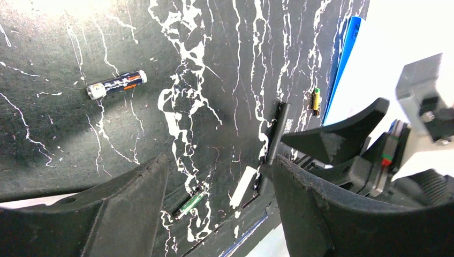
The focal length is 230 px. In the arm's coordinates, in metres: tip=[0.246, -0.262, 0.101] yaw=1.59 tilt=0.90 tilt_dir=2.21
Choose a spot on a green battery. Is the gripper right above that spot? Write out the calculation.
Green battery: at (199, 194)
Going straight down, the gripper lands at: (149, 123)
Error right in the image ≈ 0.047 m
Error up in the image ≈ -0.101 m
Image right, in the arm's axes = (cos(yaw), sin(yaw)) = (cos(1.59), sin(1.59)) = (-0.019, 1.000)
Image up, in the arm's axes = (-sin(yaw), cos(yaw)) = (-1.000, -0.019)
Move = error right × image right + error up × image up = 0.047 × (-0.019, 1.000) + (-0.101) × (-1.000, -0.019) = (0.100, 0.049) m
Target = tip + move = (0.246, -0.262) + (0.100, 0.049) = (0.346, -0.213) m
Distance to move = √(0.100² + 0.049²) = 0.111 m
Lined up (within 0.02 m)? 0.111 ≥ 0.02, so no
